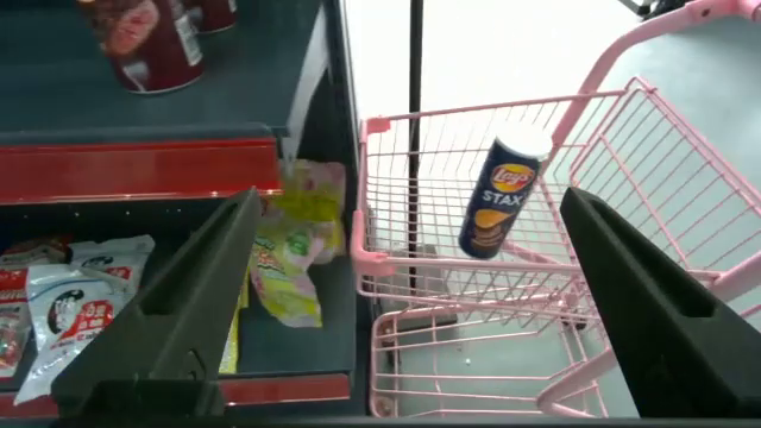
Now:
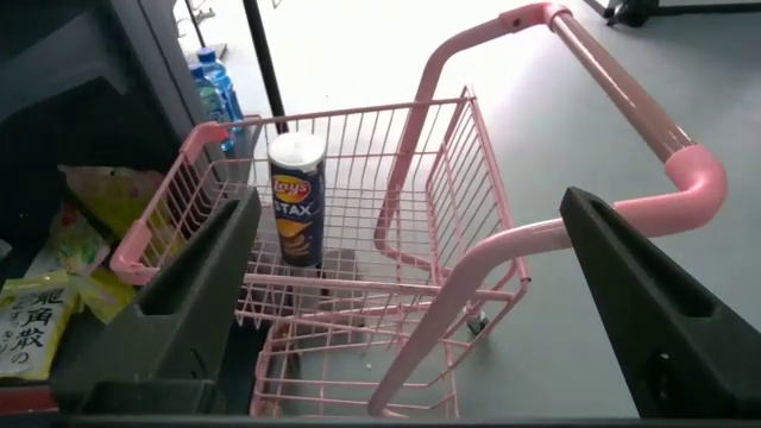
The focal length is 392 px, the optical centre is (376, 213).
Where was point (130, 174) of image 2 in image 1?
[310, 166]
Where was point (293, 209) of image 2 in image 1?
[505, 199]
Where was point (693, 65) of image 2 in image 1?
[738, 61]
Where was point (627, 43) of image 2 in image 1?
[667, 40]
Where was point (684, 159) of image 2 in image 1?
out of view
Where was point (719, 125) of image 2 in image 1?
out of view
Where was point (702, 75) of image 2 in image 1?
[748, 70]
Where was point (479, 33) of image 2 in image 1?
[663, 24]
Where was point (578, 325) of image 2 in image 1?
hidden
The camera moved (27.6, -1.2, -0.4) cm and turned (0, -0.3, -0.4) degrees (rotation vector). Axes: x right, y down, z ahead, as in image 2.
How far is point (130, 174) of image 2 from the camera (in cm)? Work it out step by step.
In image 1: (310, 166)
Lens distortion: small
With the camera's turn undone = (310, 166) rotated by (0, 0.3, 0.4) degrees = (312, 166)
Shift in x = 312 − 130 = 182 px
Pixels from centre = 312 − 376 = -64 px
Depth = (focal length × move right − pixels from centre × move ahead) / shift = (392 × 27.6 − (-64) × (-0.4)) / 182 = (10819.2 − 25.6) / 182 = 10793.6 / 182 = 59.3 cm
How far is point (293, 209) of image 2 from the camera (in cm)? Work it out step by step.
In image 1: (505, 199)
Lens distortion: small
With the camera's turn undone = (505, 199) rotated by (0, 0.3, 0.4) degrees = (507, 200)
Shift in x = 507 − 293 = 214 px
Pixels from centre = 507 − 376 = 131 px
Depth = (focal length × move right − pixels from centre × move ahead) / shift = (392 × 27.6 − 131 × (-0.4)) / 214 = (10819.2 − (-52.4)) / 214 = 10871.6 / 214 = 50.8 cm
